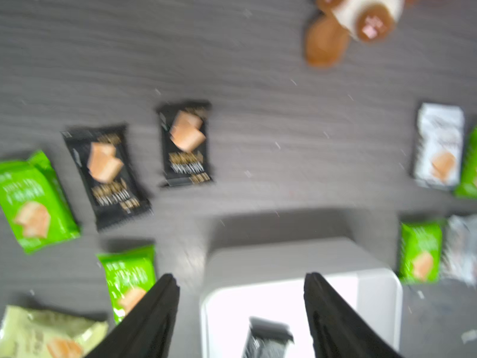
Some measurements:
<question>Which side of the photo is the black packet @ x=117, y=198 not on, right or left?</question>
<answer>Right.</answer>
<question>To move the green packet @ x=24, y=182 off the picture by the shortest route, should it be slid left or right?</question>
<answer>Left.</answer>
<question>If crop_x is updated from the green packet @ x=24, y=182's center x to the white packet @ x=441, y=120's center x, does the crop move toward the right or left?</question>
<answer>Right.</answer>
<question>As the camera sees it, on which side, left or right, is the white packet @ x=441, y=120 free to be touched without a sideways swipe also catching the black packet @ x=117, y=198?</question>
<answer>Right.</answer>
